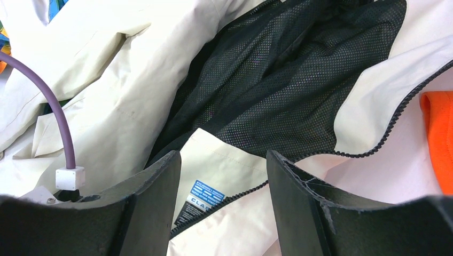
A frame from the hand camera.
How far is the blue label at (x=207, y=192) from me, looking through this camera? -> 27.6 centimeters
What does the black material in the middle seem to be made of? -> Mesh fabric
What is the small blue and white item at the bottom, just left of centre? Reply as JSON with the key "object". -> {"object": "label"}
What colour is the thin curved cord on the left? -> The cord is purple.
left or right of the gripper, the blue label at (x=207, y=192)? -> Left
